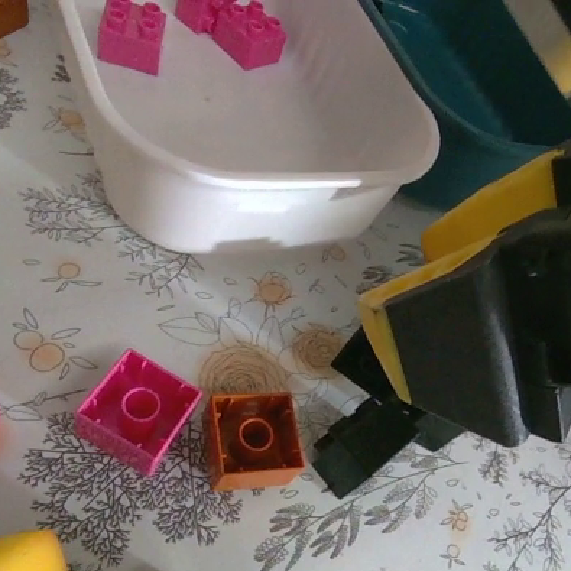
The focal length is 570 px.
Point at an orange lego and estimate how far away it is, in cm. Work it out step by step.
Pixel: (252, 437)
Opposite edges: (249, 395), (257, 487)
Span in pixels = √((257 - 249)² + (487 - 395)²) = 92 px
Real span ≈ 3.4 cm
Depth = focal length · real span / span in pixels = 570 · 3.4 / 92 = 21.1 cm
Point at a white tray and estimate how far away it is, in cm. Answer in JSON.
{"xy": [210, 152], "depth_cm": 30.1}
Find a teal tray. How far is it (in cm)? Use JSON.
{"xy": [464, 54], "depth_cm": 44.8}
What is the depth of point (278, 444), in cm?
21.8
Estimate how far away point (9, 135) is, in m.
0.26
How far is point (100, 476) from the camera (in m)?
0.20
